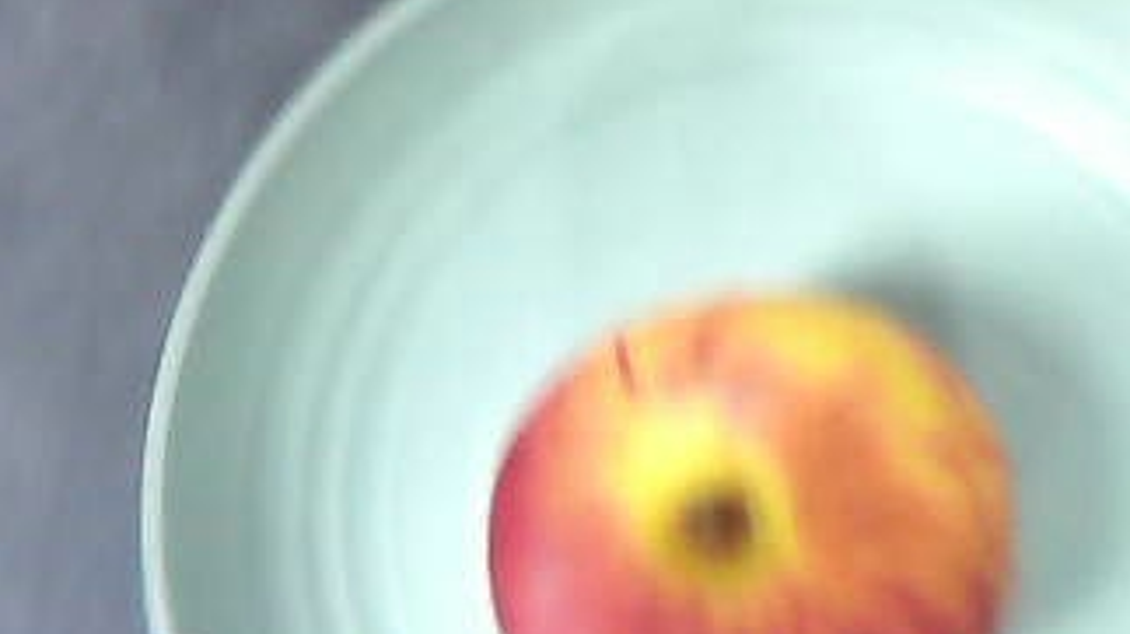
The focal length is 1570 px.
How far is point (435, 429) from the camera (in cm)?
25.7
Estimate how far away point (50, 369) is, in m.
0.273
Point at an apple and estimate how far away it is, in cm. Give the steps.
Position in the image: (753, 509)
Edges: (491, 535), (1012, 535)
Apparent size = 1012 - 491 = 521 px
True size ~ 6.6 cm
Depth = focal length * true size / apparent size = 1570 * 6.6 / 521 = 19.9 cm
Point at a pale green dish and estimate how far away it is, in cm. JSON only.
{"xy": [918, 85], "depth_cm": 24.8}
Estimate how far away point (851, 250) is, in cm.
25.3
